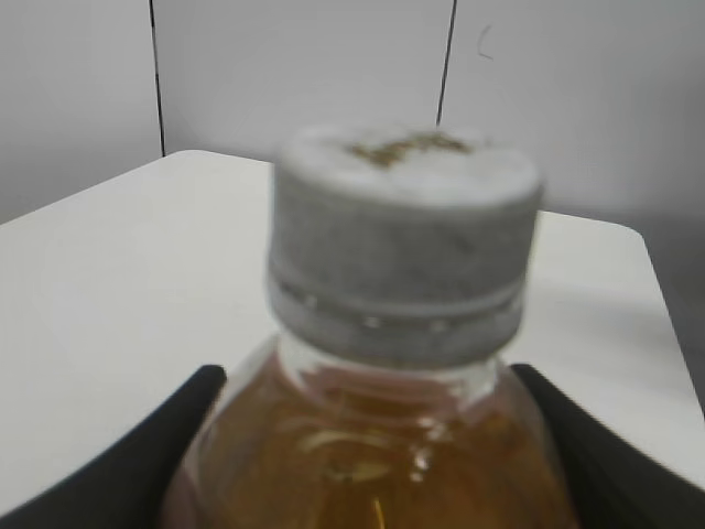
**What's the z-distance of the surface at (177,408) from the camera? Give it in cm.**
9.7

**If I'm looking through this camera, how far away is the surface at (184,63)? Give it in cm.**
56.2

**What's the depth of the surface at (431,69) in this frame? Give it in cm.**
47.4

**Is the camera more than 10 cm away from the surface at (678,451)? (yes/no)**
yes

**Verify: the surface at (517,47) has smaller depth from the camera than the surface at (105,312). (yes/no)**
no

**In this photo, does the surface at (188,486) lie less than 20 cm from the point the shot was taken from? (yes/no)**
yes

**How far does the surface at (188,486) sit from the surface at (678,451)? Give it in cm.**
25.3

